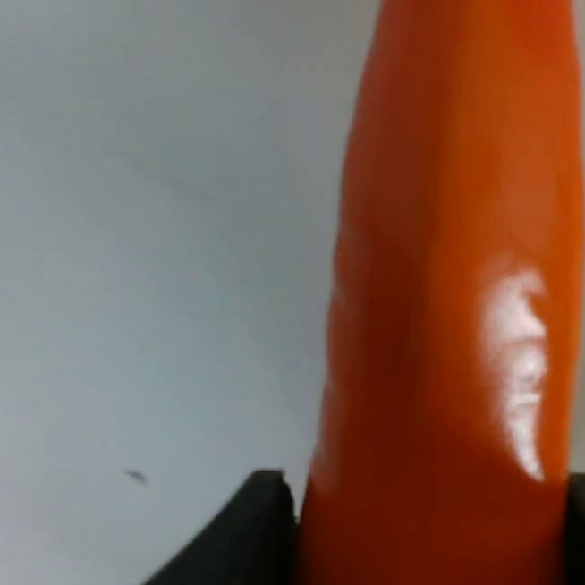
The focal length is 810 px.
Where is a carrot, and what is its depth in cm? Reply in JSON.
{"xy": [431, 553], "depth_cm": 8.7}
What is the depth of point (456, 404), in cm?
8.6
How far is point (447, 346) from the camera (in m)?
0.086
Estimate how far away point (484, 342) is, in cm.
8.7
